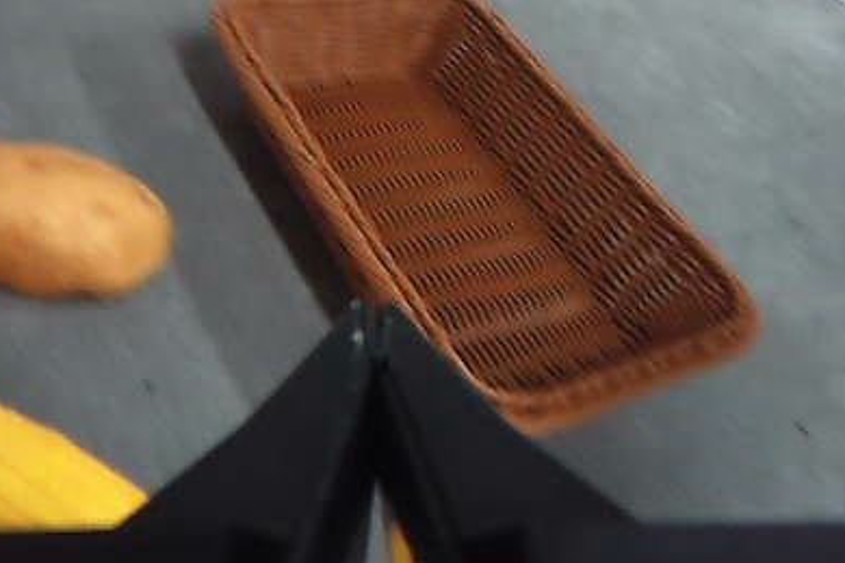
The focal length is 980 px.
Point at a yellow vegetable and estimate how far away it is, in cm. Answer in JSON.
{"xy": [7, 473], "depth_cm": 32.8}
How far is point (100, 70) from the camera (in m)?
0.55
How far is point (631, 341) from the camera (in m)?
0.51
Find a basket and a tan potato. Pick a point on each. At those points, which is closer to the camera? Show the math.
Basket: pixel (475, 202), depth ≈ 55.8 cm
Tan potato: pixel (42, 217), depth ≈ 39.5 cm
Compare the depths: 39.5 < 55.8
Closer: tan potato
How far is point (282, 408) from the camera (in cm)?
9.9
